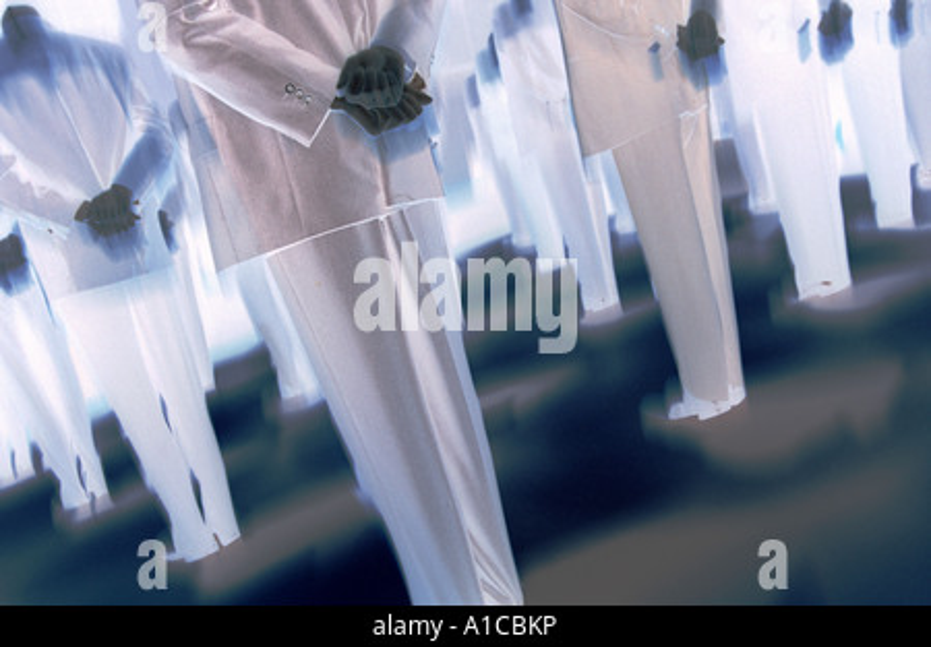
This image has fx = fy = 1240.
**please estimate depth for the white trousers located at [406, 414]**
About 205.2 cm

